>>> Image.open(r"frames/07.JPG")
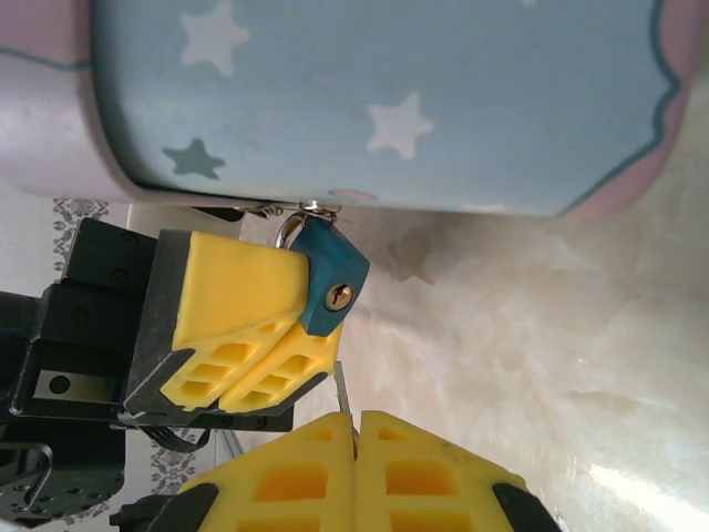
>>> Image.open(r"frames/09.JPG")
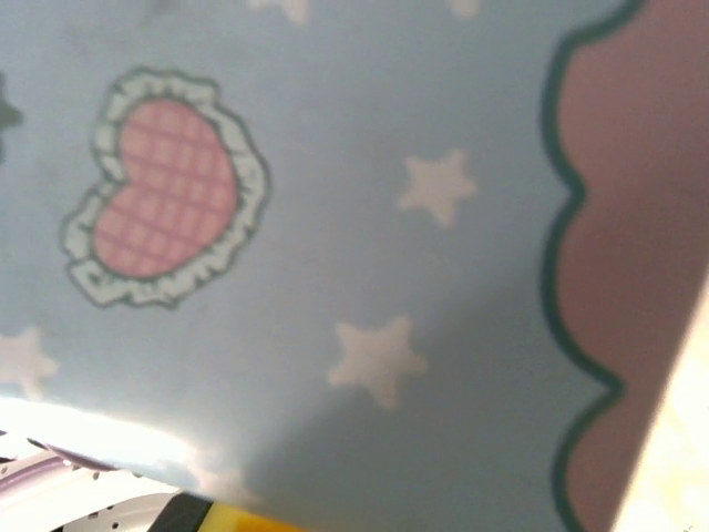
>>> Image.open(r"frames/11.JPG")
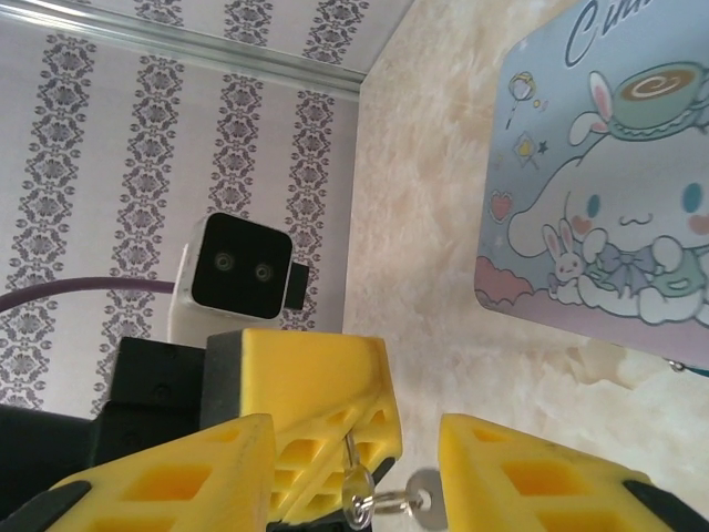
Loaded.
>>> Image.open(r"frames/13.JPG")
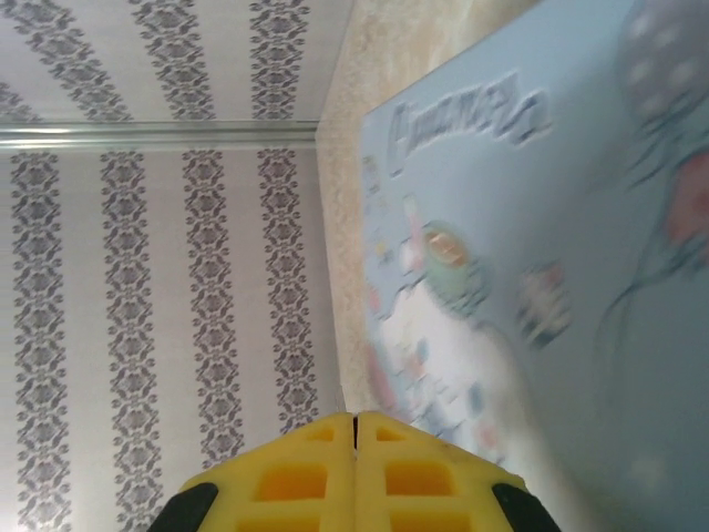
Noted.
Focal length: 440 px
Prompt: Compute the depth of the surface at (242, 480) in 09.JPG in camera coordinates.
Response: Estimated at 5.7 centimetres.

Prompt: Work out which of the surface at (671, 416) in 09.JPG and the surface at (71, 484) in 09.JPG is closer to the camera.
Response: The surface at (671, 416) in 09.JPG is nearer the lens.

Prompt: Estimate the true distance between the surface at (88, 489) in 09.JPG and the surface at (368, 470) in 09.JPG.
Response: It's about 34.8 centimetres.

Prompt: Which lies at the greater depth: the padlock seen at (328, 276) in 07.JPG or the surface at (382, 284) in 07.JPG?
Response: The surface at (382, 284) in 07.JPG is deeper.

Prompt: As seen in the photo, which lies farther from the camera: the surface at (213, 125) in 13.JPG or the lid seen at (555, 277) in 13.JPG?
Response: The more distant is the surface at (213, 125) in 13.JPG.

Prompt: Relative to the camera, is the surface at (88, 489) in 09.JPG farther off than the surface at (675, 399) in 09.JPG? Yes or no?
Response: Yes

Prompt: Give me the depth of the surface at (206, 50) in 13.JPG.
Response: Roughly 57.9 centimetres.

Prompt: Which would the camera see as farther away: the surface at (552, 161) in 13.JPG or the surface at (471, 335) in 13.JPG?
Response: The surface at (471, 335) in 13.JPG lies farther out.

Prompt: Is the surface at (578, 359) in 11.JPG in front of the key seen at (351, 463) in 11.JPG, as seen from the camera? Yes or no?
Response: No

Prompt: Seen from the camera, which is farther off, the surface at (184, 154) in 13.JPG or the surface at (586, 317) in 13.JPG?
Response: The surface at (184, 154) in 13.JPG is the more distant one.

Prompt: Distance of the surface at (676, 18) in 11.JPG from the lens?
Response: Approximately 13.1 centimetres.

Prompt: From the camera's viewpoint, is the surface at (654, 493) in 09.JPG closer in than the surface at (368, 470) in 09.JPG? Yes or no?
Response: No

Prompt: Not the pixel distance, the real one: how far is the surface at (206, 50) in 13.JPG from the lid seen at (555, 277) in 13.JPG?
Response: ~62.9 centimetres

